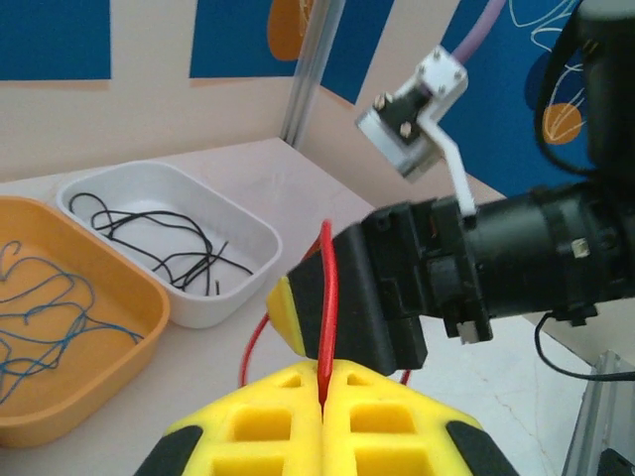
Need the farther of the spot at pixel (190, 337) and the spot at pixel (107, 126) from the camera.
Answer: spot at pixel (107, 126)
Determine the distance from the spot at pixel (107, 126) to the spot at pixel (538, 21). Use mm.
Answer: 649
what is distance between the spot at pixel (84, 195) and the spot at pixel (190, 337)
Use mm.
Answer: 218
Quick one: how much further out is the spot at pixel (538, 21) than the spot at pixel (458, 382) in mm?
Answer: 84
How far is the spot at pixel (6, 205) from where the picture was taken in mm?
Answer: 398
